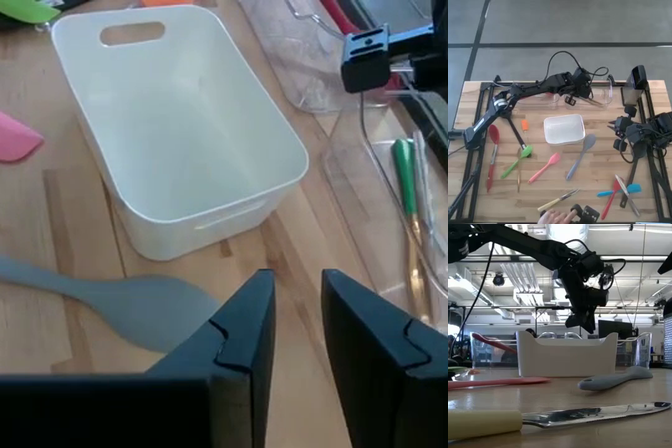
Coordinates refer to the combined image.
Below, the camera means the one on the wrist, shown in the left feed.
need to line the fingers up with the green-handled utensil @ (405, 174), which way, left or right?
Right
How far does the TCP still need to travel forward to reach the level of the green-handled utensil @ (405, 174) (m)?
Approx. 0.324m
